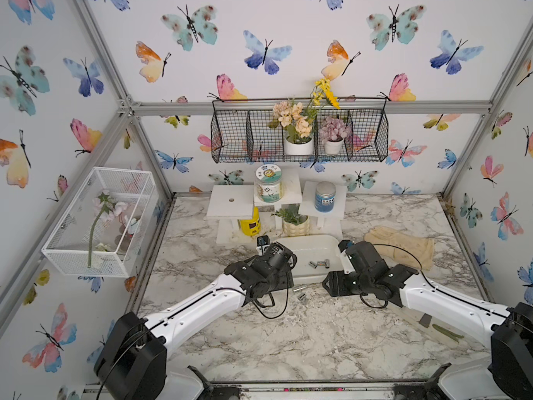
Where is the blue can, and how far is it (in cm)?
(324, 194), 90.6 cm
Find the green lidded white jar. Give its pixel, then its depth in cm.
(269, 176), 84.1 cm
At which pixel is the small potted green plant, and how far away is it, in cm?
(293, 225), 100.8 cm
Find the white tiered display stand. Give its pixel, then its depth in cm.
(229, 204), 99.1 cm
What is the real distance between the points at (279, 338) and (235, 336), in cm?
12.9
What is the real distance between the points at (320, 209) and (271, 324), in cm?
39.6
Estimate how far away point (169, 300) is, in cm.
93.9
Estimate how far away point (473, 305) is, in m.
0.49
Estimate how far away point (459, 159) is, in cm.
113.5
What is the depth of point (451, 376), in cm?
61.4
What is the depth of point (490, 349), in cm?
46.8
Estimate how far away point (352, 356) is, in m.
0.83
